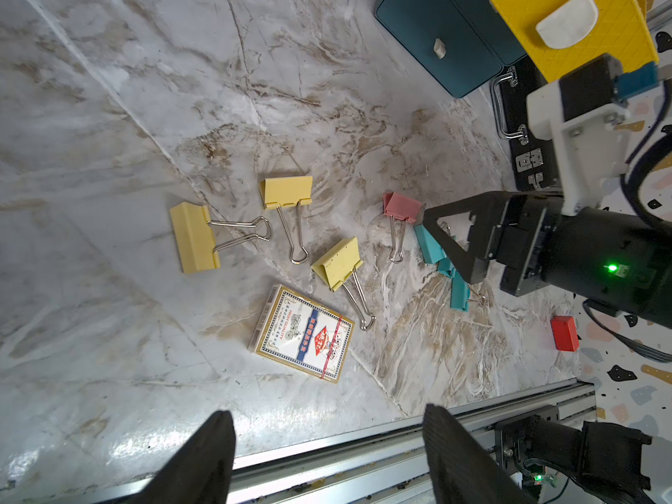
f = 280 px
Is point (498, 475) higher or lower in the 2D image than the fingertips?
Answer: lower
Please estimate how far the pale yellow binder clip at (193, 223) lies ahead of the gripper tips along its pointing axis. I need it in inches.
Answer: 5.8 inches
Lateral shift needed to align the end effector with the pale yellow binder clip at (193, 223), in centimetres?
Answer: left 10.6 centimetres
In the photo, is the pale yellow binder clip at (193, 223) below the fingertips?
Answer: no
